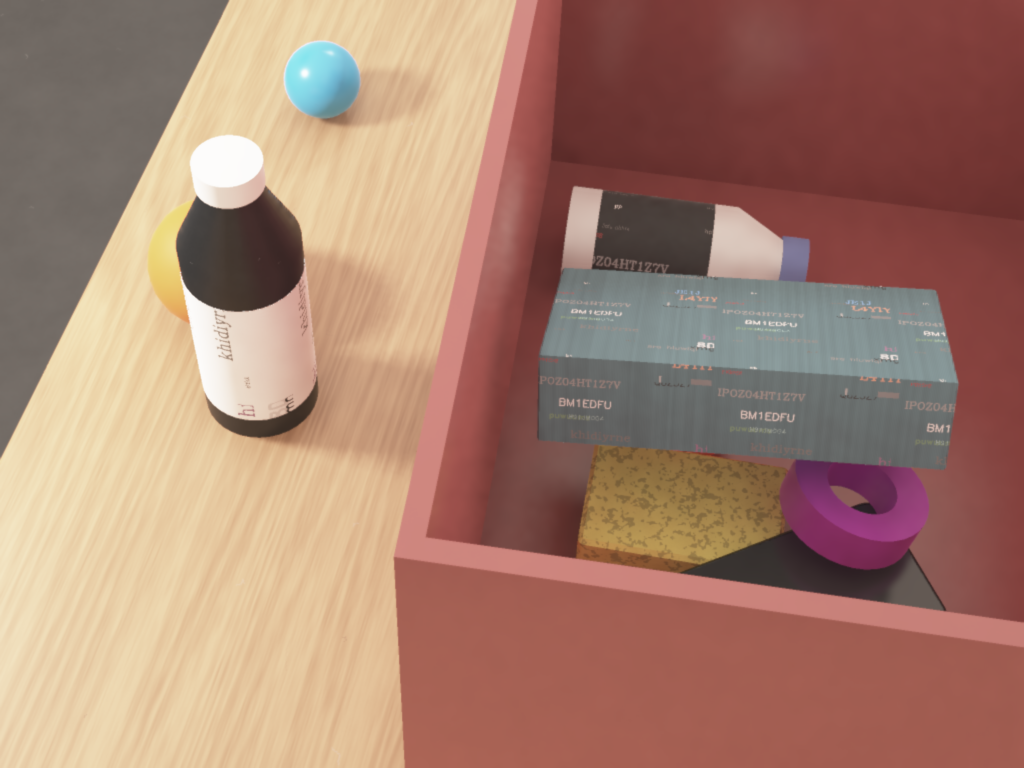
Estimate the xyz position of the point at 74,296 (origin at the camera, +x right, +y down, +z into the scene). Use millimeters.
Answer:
(-446, -89, 1651)

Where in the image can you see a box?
(748,368)

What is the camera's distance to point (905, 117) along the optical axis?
2.770 ft

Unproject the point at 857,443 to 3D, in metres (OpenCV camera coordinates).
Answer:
(0.140, 0.024, 0.654)

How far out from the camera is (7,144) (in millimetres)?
1777

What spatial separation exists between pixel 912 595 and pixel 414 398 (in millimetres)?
262

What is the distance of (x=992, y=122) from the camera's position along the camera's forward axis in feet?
2.750

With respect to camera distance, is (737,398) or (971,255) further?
(971,255)

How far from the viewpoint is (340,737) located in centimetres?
70.0

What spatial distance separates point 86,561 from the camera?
74.8 cm

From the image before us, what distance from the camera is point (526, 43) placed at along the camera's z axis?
0.643 meters

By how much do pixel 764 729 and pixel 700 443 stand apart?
0.468 ft

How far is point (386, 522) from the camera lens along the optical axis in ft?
2.511

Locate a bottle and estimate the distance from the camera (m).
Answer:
(676, 238), 0.808 m

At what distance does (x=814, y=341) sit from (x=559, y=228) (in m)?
0.240

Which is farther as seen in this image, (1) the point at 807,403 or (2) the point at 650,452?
(2) the point at 650,452

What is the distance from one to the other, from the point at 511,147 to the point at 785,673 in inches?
9.09

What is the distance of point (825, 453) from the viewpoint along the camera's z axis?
2.160ft

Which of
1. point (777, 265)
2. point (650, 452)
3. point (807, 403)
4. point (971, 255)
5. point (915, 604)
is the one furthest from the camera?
point (971, 255)
